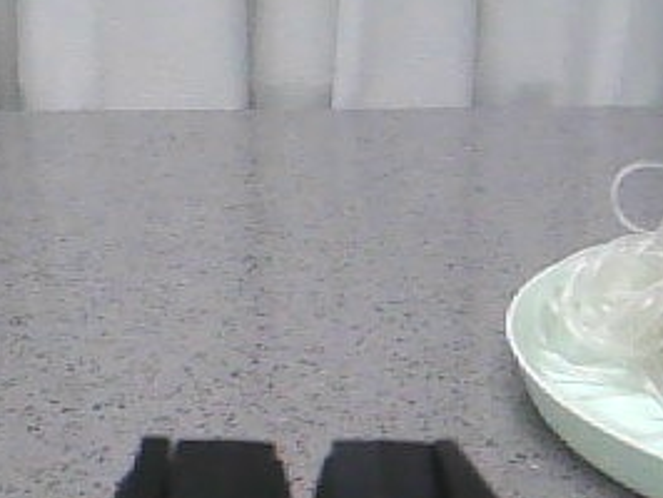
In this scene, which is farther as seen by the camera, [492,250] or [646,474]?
[492,250]

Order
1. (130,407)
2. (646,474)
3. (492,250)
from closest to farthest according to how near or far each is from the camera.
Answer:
(646,474), (130,407), (492,250)

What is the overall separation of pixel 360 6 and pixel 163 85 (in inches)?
4.90

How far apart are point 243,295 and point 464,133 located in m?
0.262

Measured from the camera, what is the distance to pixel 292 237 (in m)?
0.501

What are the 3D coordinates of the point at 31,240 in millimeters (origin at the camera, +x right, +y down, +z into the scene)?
(-123, -4, 498)

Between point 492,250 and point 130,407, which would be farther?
point 492,250

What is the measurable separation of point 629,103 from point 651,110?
15mm

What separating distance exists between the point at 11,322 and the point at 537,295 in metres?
0.178

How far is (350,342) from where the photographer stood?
40.3cm

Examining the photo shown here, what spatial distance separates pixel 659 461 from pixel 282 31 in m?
0.481

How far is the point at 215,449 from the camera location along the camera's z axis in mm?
111

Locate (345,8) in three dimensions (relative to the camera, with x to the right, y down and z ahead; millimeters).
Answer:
(8, -137, 693)

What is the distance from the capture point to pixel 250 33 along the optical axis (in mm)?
721

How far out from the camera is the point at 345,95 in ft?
2.346

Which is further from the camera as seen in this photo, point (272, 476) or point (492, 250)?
point (492, 250)

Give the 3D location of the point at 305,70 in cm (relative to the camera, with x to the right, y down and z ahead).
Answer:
(-1.6, -10.6, 72.5)

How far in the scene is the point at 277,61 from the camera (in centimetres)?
73.0

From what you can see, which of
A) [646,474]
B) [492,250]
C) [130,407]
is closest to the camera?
[646,474]

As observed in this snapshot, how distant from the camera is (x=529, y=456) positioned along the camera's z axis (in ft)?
1.085

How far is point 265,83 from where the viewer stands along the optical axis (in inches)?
28.91

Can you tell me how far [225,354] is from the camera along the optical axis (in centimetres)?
39.2

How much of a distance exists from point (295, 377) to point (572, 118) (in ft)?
1.215
